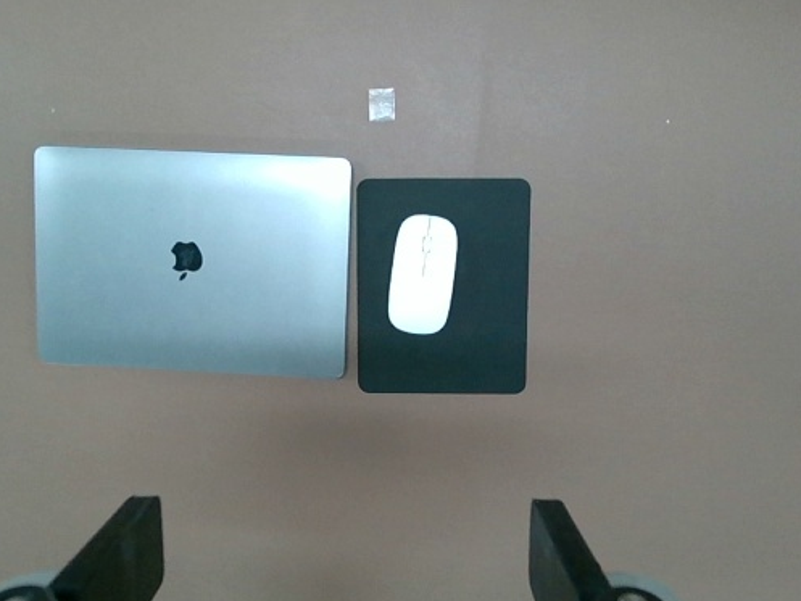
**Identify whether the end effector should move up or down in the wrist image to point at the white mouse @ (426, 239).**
To face the white mouse @ (426, 239) head-on, the arm should shift in its camera frame up.

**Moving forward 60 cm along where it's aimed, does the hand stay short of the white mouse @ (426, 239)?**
no

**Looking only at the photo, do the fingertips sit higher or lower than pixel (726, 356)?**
In the photo, the fingertips appear lower than pixel (726, 356).

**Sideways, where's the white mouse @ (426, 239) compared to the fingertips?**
The side-to-side move that centers the gripper on the white mouse @ (426, 239) is 4.7 cm right.

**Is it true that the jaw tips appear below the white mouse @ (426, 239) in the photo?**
Yes.

